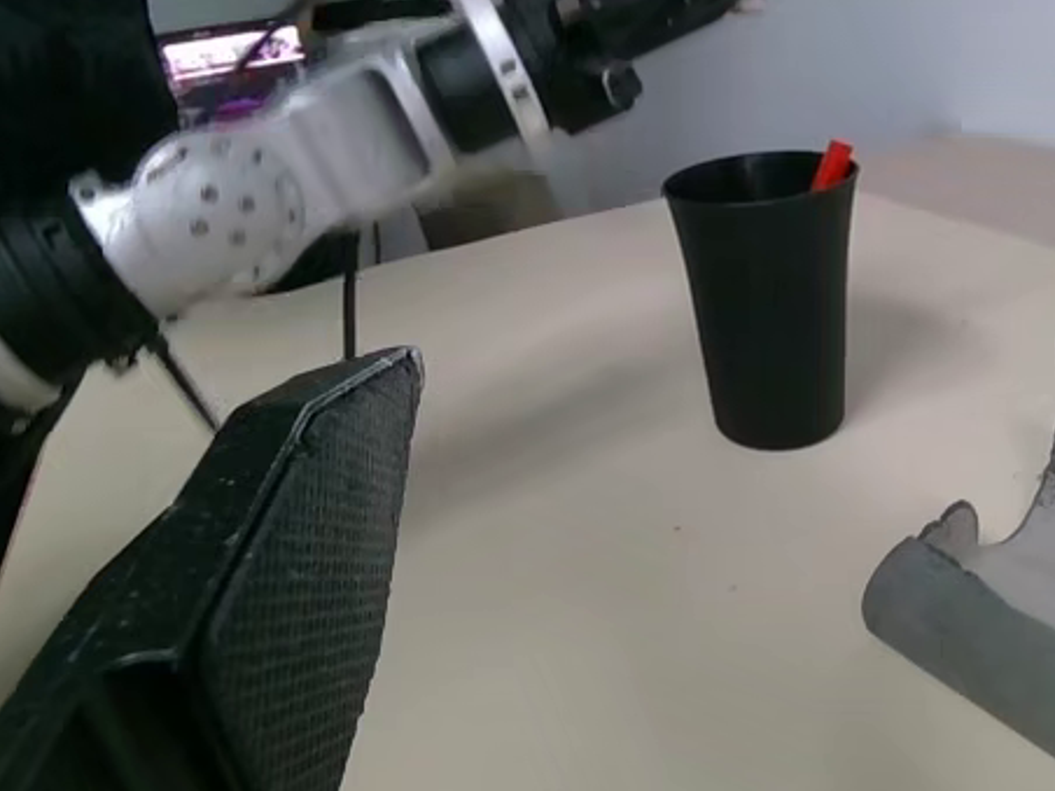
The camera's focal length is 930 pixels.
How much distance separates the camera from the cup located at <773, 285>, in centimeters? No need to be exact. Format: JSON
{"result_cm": 37}
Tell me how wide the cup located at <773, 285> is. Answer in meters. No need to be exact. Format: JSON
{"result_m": 0.06}
